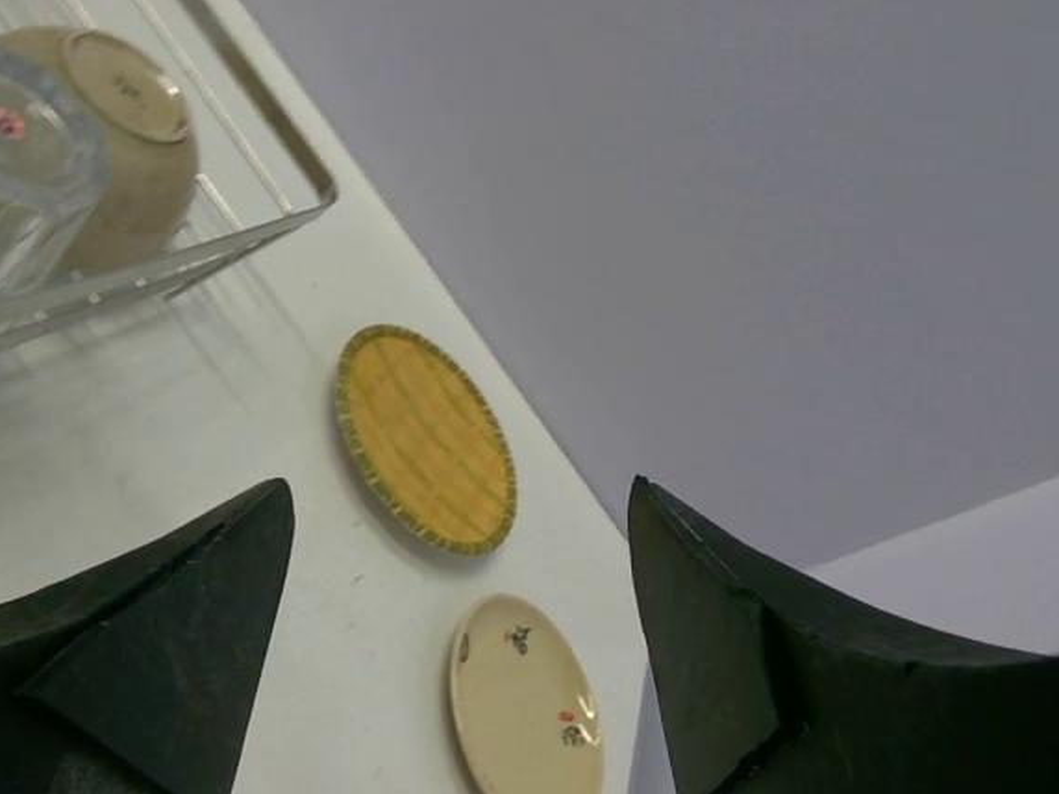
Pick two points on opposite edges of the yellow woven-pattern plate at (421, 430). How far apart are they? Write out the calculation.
Physical size ≈ 17.6 cm
Edges: (360, 331), (491, 549)
Size in the image = √((491 - 360)² + (549 - 331)²) = 254 px
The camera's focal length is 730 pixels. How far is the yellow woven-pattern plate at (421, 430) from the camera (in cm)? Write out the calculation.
Distance = focal length × physical size / size in the image = 730 × 17.6 / 254 = 50.6 cm
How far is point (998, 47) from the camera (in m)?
0.484
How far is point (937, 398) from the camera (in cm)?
59.0
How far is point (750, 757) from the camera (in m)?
0.080
